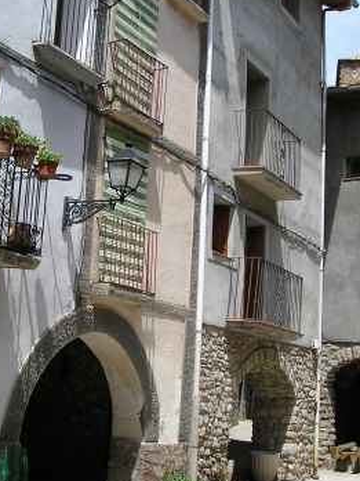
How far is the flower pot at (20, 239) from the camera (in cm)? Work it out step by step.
Edge pixels: (20, 222), (20, 252)
Real size ≈ 32.9 cm
Apparent size = 252 − 222 = 30 px
Focal length ≈ 830 px
Depth = focal length × real size ÷ apparent size = 830 × 32.9 ÷ 30 = 910.2 cm
